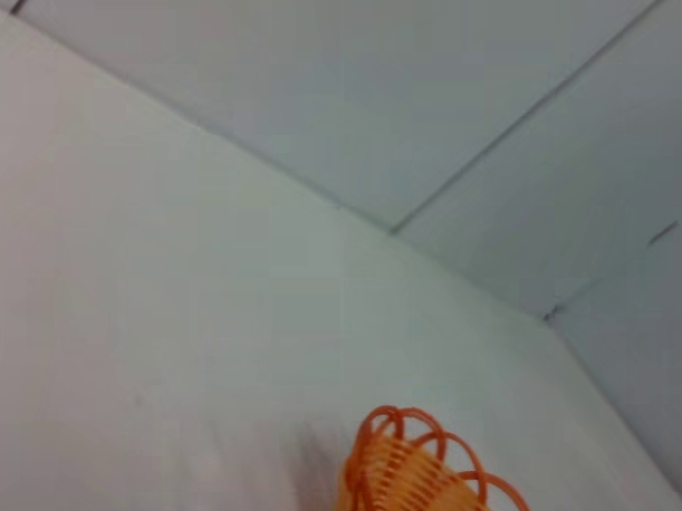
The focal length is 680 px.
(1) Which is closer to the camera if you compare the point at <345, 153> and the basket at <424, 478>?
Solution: The basket at <424, 478>.
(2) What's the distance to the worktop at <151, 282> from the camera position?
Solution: 29.1 centimetres.
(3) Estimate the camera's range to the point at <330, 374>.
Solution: 35.1 centimetres.
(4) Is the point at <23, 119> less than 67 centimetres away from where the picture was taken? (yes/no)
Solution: Yes.
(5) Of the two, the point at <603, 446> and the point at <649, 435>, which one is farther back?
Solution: The point at <649, 435>.
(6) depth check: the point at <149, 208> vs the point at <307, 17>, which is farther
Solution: The point at <307, 17>.
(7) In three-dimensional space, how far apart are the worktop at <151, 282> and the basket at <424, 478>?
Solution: 14.3 centimetres.
